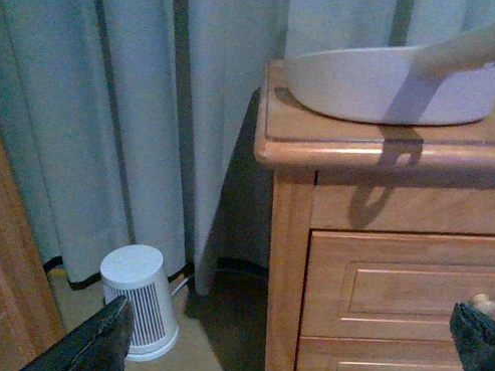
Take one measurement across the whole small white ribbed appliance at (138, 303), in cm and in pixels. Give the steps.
Actual size ~ 22.5 cm
Opposite edges: (126, 245), (151, 359)
Apparent size = sqrt((151 - 126)**2 + (359 - 245)**2) = 117 px
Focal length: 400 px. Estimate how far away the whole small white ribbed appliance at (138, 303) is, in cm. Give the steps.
Distance = focal length * actual size / apparent size = 400 * 22.5 / 117 = 76.9 cm
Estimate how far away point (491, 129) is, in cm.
36.3
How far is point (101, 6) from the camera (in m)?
0.66
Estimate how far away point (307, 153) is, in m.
0.33
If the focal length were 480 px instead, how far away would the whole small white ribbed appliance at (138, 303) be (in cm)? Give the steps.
Distance = focal length * actual size / apparent size = 480 * 22.5 / 117 = 92.3 cm
